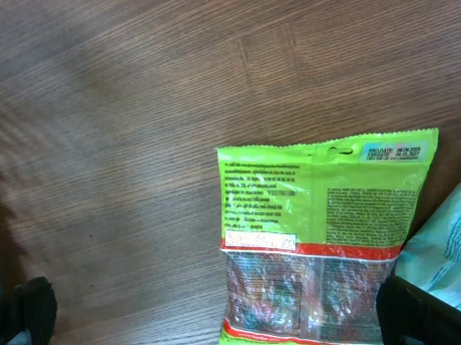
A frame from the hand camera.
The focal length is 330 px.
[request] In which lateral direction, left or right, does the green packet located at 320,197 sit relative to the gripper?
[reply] Right
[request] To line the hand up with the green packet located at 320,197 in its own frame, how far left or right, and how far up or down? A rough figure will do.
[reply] Right: 7 cm, down: 3 cm
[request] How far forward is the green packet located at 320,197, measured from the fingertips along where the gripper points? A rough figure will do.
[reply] ~12 cm
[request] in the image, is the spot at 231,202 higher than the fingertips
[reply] Yes
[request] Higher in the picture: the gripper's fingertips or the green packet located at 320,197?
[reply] The green packet located at 320,197
